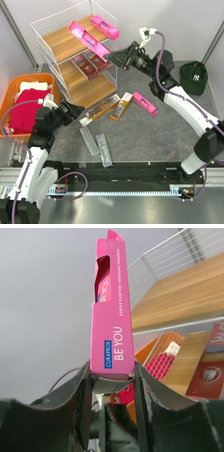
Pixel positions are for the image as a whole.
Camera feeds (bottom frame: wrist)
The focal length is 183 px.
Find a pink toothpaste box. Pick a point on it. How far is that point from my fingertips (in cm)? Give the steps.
Where the fingertips would meet: at (113, 366), depth ~ 14.9 cm
Pink toothpaste box: at (112, 307), depth ~ 15.1 cm
Forward = object depth - fingertip depth = 15.1 - 14.9 = 0.2 cm
Right of the fingertips ~ -0.1 cm
Down from the fingertips ~ -4.8 cm
Straight-line distance = sqrt(forward**2 + right**2 + down**2) = sqrt(0.2**2 + (-0.1)**2 + (-4.8)**2) = 4.8 cm
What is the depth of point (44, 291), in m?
0.65
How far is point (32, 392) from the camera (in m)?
0.76
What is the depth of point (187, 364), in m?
0.40
